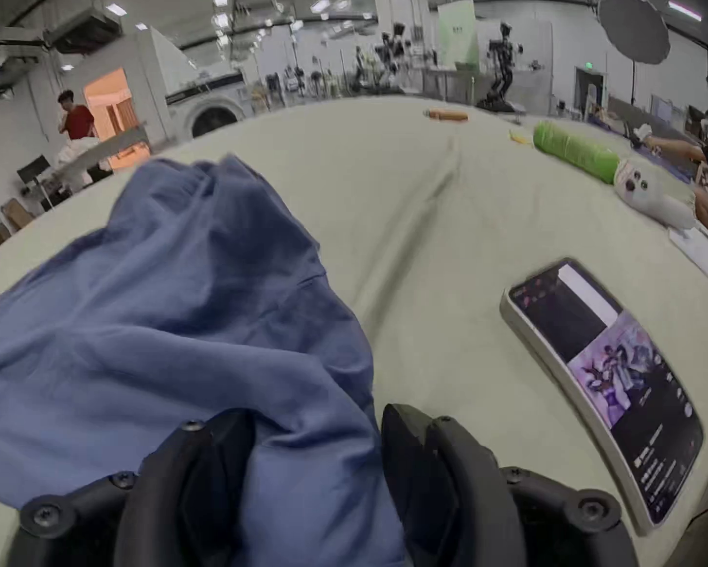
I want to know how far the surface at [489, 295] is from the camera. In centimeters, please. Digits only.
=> 14.1
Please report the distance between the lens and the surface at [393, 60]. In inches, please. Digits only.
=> 154.4
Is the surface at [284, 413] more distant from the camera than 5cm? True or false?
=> True.
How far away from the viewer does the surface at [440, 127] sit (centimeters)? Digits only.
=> 43.7
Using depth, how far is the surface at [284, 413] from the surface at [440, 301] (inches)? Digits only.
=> 3.7
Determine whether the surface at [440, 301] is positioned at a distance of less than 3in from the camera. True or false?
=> False.
